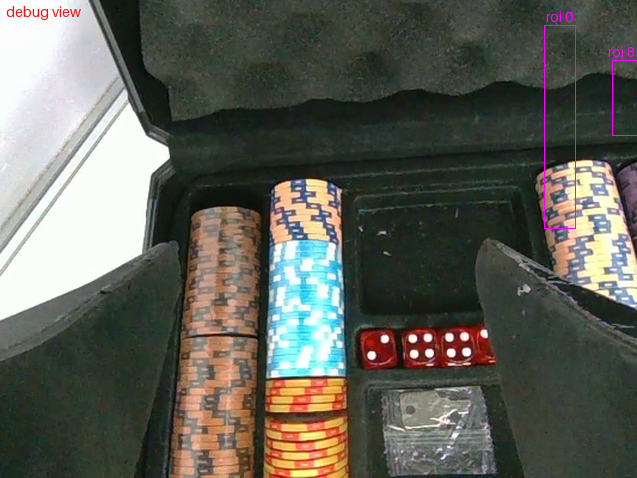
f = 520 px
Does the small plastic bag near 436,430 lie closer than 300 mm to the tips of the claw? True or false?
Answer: True.
